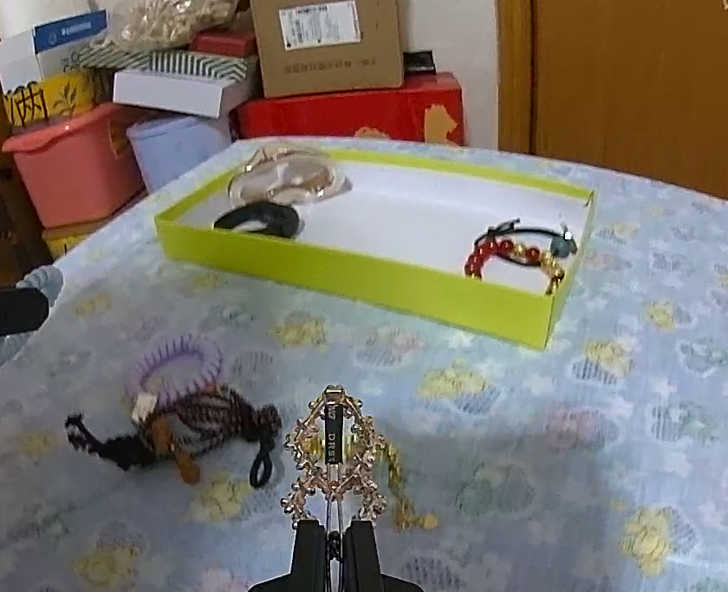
I want to know how far the surface at (174, 398) is from the surface at (362, 74). Answer in centimetres. Just the number.
78.0
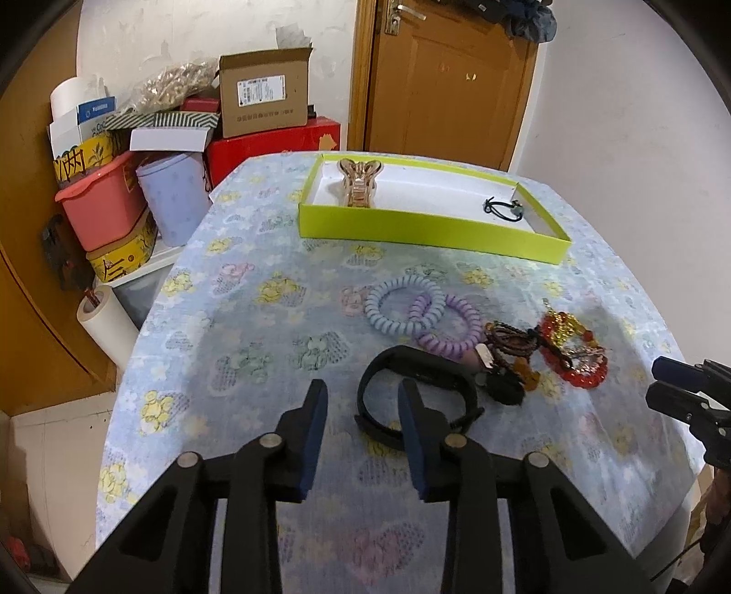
I want to know how far the surface at (521, 249) is from the surface at (236, 273). Answer in centimetres. Just the number.
26.1
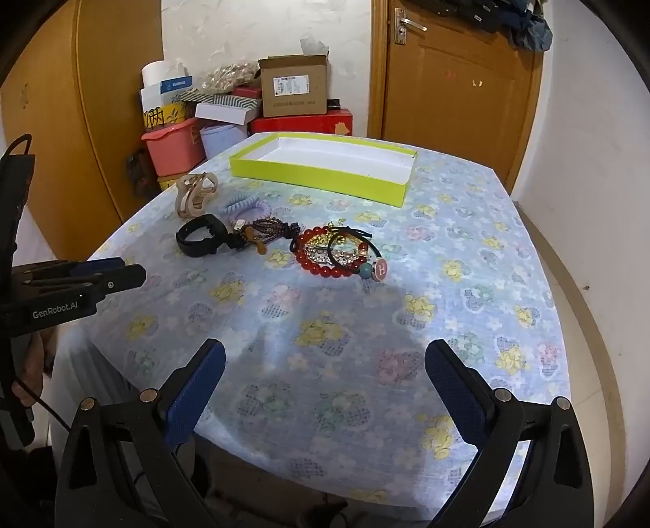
I want to know how far the surface at (146, 166) is from the surface at (294, 75). Answer in centimetres. Just the number.
67.7
